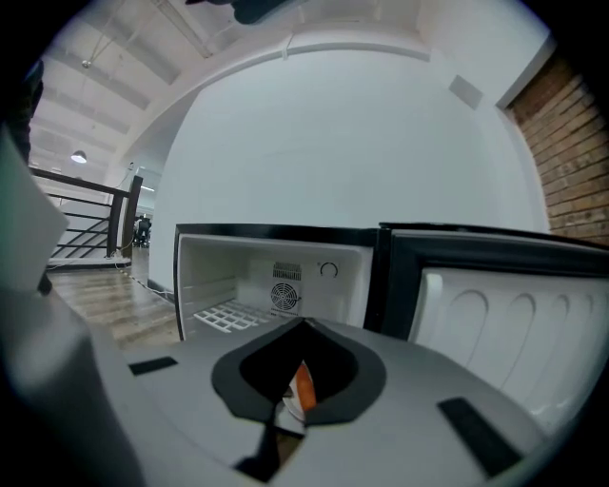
Question: Is point (280, 159) nearer than 90 cm to the camera or not? Write 1 for yes and 0 for no.
Answer: 1

Question: what depth is point (425, 331) at
Round it.
Answer: 8 cm

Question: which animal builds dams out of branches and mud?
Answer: a beaver

Question: How far back from the lens is point (212, 242)? Round it.
Answer: 25 cm

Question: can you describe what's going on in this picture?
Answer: it's a wide fisheye view from a gripper facing a small open fridge that has a wire rack inside. behind it is a big white wall, with bricks off to the right and a dark railing over a wood-look floor on the left. something orange shows through the gap in the gripper's dark jaws.

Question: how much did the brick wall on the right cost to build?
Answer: i can't tell what the brick wall cost from a photo.

Question: The fridge at (265, 276) — depth? Round it.
Answer: 43 cm

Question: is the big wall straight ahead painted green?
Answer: no, that wall is white.

